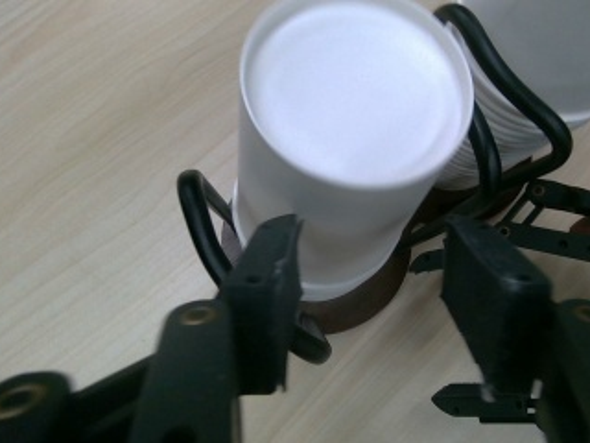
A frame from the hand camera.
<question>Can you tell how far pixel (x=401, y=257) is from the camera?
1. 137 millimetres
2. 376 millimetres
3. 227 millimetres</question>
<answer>3</answer>
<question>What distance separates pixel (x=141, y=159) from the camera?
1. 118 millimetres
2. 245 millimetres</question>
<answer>2</answer>
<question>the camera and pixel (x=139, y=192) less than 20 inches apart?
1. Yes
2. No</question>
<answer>1</answer>
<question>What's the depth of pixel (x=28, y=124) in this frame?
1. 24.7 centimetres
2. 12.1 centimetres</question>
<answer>1</answer>
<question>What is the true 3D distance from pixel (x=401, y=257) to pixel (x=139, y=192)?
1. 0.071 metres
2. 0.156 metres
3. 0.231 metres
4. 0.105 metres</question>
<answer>2</answer>
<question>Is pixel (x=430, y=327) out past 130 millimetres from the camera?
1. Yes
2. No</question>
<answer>1</answer>
